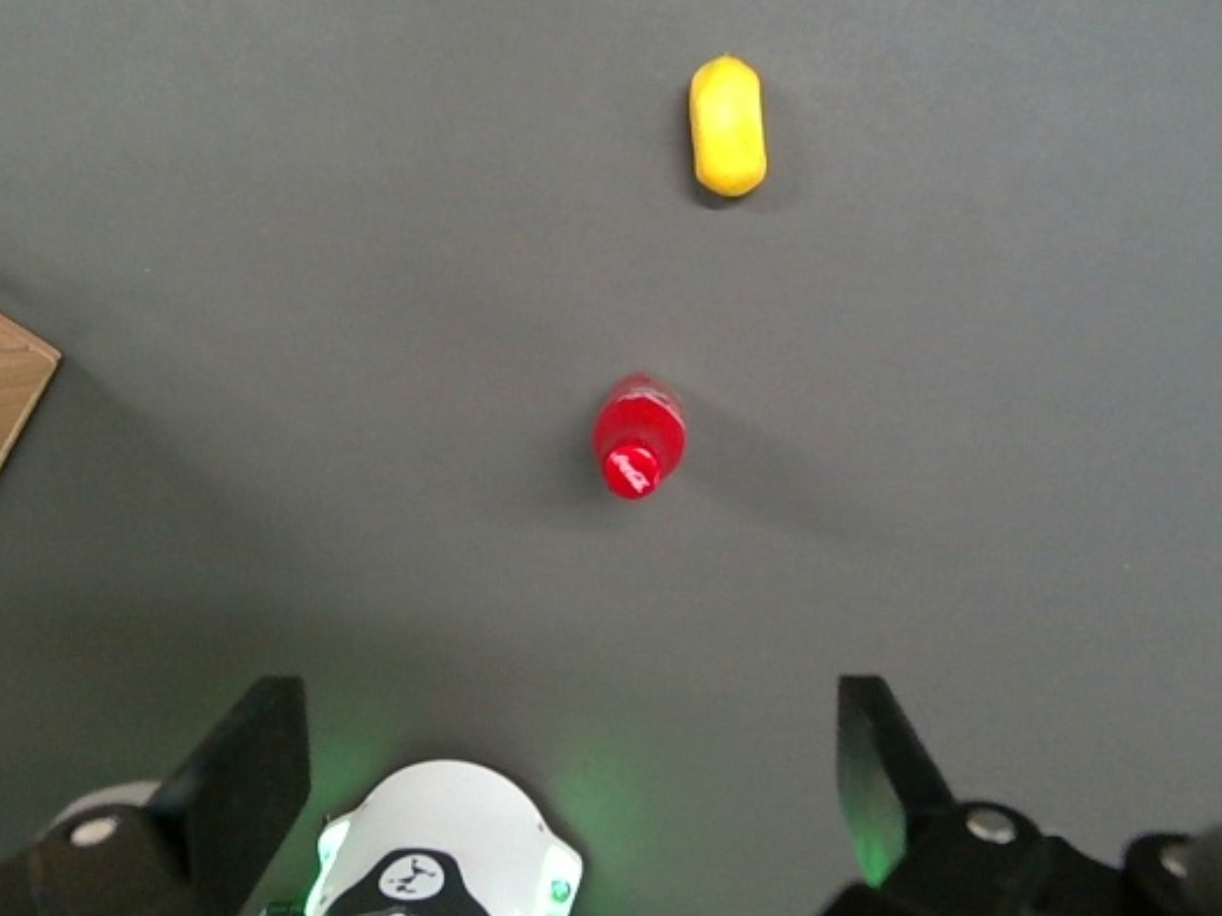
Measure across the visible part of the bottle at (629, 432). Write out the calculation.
Real size ≈ 4.9 cm
Edge pixels: (600, 418), (681, 459)
Size in the image = √((681 - 600)² + (459 - 418)²) = 91 px
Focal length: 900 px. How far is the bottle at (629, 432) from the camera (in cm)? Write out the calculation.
Distance from the camera = focal length × real size / size in the image = 900 × 4.9 / 91 = 48.5 cm
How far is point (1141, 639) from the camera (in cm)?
61.3
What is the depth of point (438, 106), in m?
0.585
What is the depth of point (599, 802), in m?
0.642
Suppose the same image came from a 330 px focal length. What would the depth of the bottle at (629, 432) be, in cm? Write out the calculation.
Distance from the camera = focal length × real size / size in the image = 330 × 4.9 / 91 = 17.8 cm
